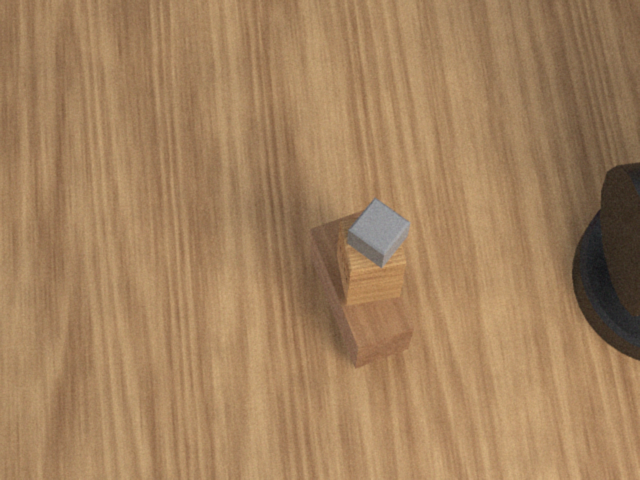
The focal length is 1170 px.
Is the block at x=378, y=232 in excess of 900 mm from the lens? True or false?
False
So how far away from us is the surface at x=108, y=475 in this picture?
834 mm
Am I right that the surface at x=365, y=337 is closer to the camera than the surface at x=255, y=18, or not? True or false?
True
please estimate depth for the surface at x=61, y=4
965 mm
